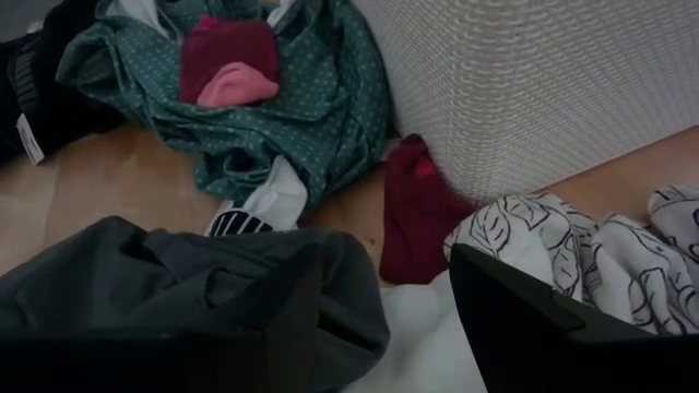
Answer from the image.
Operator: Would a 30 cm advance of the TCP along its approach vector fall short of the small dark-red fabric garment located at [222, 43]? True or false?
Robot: false
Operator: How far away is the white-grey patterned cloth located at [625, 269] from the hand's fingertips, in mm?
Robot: about 153 mm
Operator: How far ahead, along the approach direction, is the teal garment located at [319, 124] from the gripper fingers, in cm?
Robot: about 18.4 cm
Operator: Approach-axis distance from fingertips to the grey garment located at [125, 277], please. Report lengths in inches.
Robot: about 3.0 in
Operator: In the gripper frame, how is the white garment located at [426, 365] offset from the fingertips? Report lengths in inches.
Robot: 1.1 in right / 3.7 in down / 2.0 in forward
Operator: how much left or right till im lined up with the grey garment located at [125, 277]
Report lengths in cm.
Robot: 14.3 cm left
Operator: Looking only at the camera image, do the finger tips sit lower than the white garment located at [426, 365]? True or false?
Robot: false
